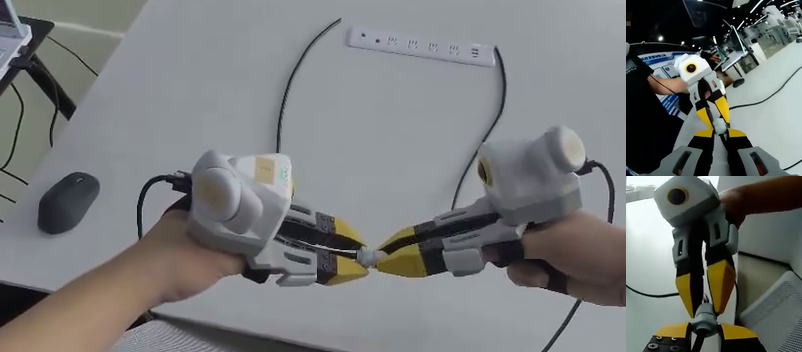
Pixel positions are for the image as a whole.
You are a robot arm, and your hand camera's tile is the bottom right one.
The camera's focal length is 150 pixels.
Input: By how much does the camera's distance to the point at x=771, y=236 exceed its distance to the point at x=651, y=285?
Output: 1.96 m
Input: At what distance from the camera does the point at x=726, y=228 appear?
Output: 0.16 m
Input: If you stretched a string from the point at x=767, y=261 straight to the point at x=737, y=177, how long would it be?
Output: 1.58 m
